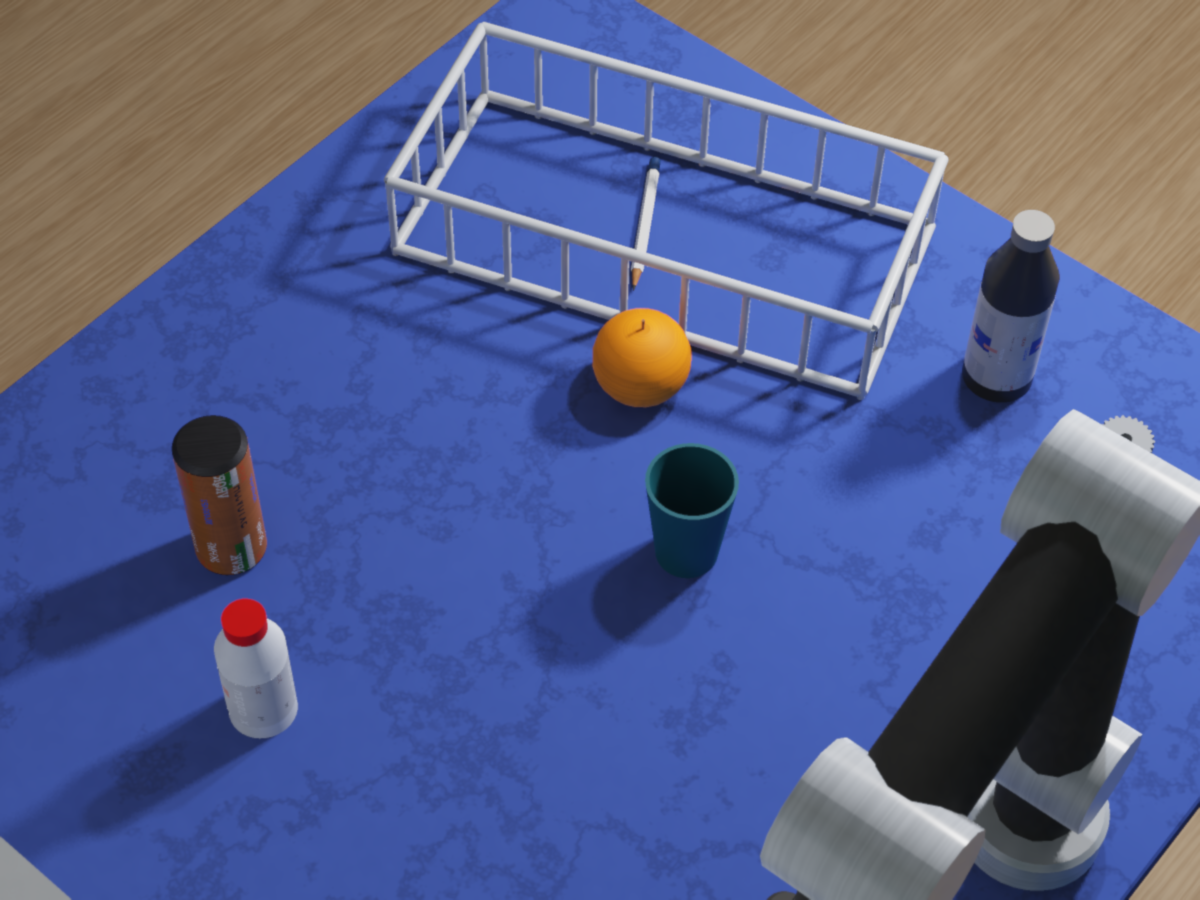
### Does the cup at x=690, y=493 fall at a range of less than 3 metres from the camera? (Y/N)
Y.

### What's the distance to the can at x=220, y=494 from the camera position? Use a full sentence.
The distance from the camera to the can at x=220, y=494 is 1.61 metres.

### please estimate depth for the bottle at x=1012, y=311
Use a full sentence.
The z-distance from the camera to the bottle at x=1012, y=311 is 1.71 metres.

